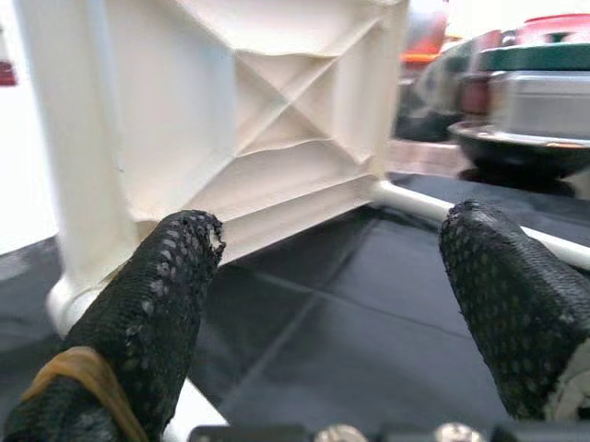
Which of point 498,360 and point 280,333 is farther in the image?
point 280,333

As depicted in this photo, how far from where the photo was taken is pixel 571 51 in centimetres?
77.5

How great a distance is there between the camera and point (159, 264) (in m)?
0.070

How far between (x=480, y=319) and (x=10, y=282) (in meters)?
0.488

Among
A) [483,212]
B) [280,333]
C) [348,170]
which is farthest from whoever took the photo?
[348,170]

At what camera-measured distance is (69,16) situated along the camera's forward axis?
21.8 centimetres

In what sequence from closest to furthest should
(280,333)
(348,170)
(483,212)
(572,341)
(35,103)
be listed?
(572,341)
(483,212)
(35,103)
(280,333)
(348,170)

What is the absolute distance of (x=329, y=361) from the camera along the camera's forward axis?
327 millimetres

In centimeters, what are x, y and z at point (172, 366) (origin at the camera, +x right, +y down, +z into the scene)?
(-2.3, 2.8, 6.8)

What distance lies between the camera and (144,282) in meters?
0.066

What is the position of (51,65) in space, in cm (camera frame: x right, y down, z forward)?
(-14.4, -8.8, 21.7)

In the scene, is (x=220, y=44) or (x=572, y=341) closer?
(x=572, y=341)

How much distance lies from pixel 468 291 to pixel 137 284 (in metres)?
0.069

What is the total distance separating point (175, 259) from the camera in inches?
2.94

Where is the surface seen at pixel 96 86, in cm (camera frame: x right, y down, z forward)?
(-12.9, -8.4, 23.9)

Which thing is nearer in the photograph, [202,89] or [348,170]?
[202,89]

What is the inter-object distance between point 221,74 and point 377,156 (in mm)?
319

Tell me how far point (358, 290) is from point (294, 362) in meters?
0.135

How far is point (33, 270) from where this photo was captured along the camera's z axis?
0.432 meters

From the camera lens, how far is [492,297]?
74 mm

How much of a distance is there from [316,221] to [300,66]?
20.2 cm

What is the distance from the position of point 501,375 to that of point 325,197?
41.8 cm

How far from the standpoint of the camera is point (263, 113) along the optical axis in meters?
0.339
